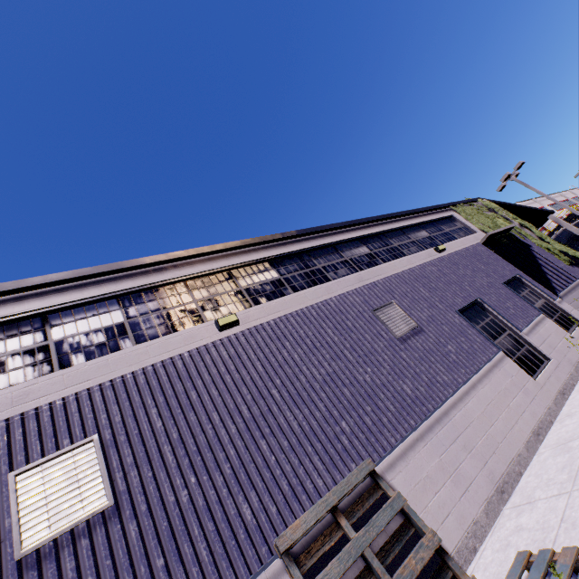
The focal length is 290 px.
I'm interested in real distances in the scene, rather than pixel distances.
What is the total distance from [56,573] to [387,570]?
13.8ft

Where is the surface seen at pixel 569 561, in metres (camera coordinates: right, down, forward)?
(2.81, 2.73, 2.91)

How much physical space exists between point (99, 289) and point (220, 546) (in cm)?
513

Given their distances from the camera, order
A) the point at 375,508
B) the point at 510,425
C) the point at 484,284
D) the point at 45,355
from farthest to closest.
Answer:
the point at 484,284, the point at 510,425, the point at 45,355, the point at 375,508

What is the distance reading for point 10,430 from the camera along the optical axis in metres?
4.12

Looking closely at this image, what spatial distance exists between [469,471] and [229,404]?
463cm

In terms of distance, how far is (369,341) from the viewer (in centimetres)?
703

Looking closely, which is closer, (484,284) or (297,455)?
(297,455)

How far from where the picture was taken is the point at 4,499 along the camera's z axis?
11.9 ft

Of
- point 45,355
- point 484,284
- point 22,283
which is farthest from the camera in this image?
point 484,284

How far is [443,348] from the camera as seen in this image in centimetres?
751

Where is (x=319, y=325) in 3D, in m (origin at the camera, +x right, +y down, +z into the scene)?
(0.73, 0.86, 6.99)

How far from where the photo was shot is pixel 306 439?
5066mm

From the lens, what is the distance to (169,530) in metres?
3.82

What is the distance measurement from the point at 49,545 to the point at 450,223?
15963 millimetres

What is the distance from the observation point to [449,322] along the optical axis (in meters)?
8.31

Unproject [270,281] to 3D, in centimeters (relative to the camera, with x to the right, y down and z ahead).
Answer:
(-53, -21, 782)

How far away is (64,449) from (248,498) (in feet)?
8.88

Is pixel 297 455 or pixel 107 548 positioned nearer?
pixel 107 548

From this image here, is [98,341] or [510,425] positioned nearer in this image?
[98,341]

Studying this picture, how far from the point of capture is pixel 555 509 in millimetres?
4141

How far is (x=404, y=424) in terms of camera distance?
18.8 feet

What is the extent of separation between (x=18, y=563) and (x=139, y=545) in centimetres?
126
